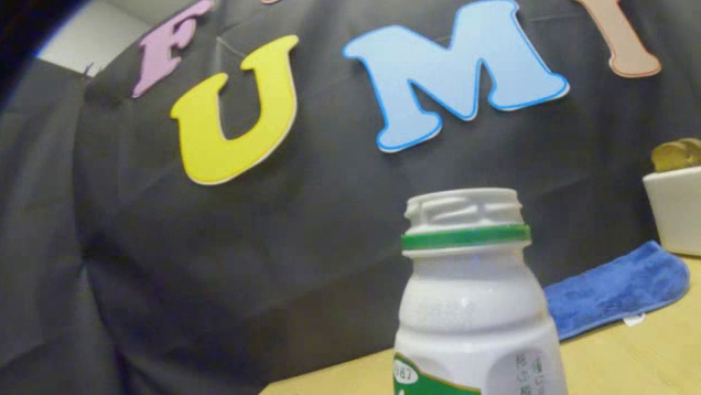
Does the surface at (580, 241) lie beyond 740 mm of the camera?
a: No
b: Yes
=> a
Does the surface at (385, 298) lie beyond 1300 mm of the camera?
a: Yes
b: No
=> b
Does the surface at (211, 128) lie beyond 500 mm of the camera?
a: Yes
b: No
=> a
